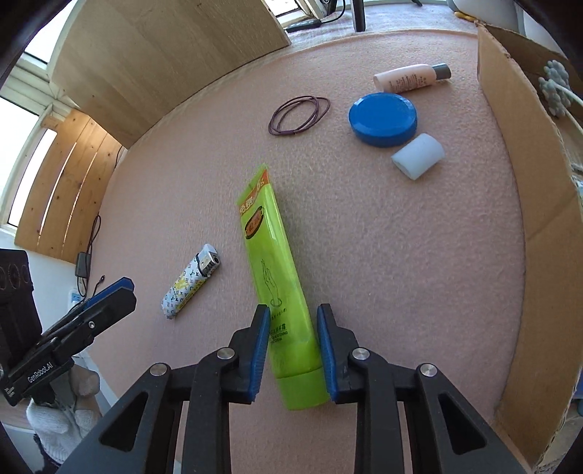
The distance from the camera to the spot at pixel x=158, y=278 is 216 mm.
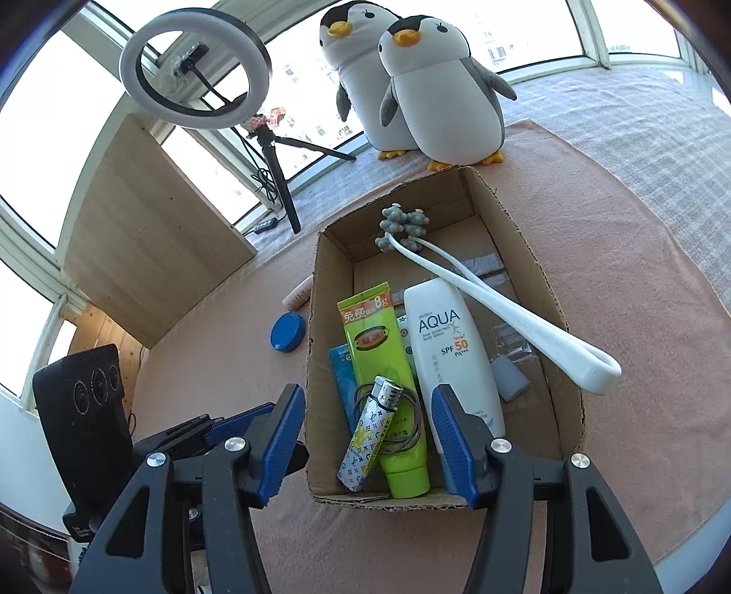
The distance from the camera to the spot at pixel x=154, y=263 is 493 mm.
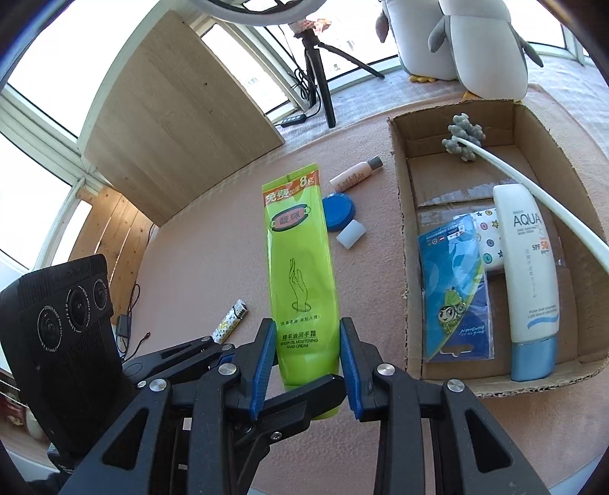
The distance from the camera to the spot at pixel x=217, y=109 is 374 mm.
